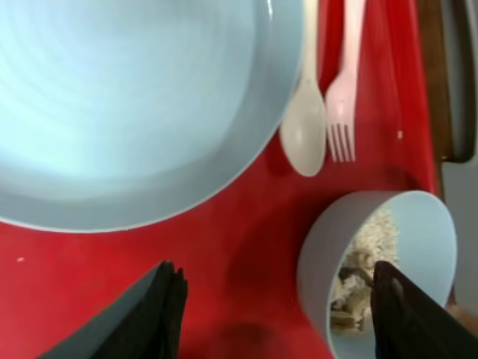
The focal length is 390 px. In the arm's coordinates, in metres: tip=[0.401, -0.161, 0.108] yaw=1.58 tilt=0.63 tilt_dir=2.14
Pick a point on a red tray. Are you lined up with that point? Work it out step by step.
Red tray: at (0, 285)
Where the gripper would land if lowered straight down: (156, 184)
Error right in the image ≈ -0.065 m
Error up in the image ≈ -0.037 m
Image right, in the arm's axes = (cos(yaw), sin(yaw)) = (cos(1.58), sin(1.58)) = (-0.009, 1.000)
Image up, in the arm's axes = (-sin(yaw), cos(yaw)) = (-1.000, -0.009)
Move = error right × image right + error up × image up = -0.065 × (-0.009, 1.000) + (-0.037) × (-1.000, -0.009) = (0.038, -0.065) m
Target = tip + move = (0.401, -0.161) + (0.038, -0.065) = (0.439, -0.226) m
Length of the move = √(0.038² + (-0.065)²) = 0.075 m
Lined up (within 0.02 m)? 0.075 ≥ 0.02, so no
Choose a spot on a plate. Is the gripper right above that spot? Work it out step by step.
Plate: at (97, 39)
Where the gripper would land if lowered straight down: (156, 184)
Error right in the image ≈ -0.022 m
Error up in the image ≈ 0.066 m
Image right, in the arm's axes = (cos(yaw), sin(yaw)) = (cos(1.58), sin(1.58)) = (-0.009, 1.000)
Image up, in the arm's axes = (-sin(yaw), cos(yaw)) = (-1.000, -0.009)
Move = error right × image right + error up × image up = -0.022 × (-0.009, 1.000) + 0.066 × (-1.000, -0.009) = (-0.066, -0.023) m
Target = tip + move = (0.401, -0.161) + (-0.066, -0.023) = (0.335, -0.184) m
Length of the move = √((-0.066)² + (-0.023)²) = 0.070 m
Lined up (within 0.02 m)? 0.070 ≥ 0.02, so no
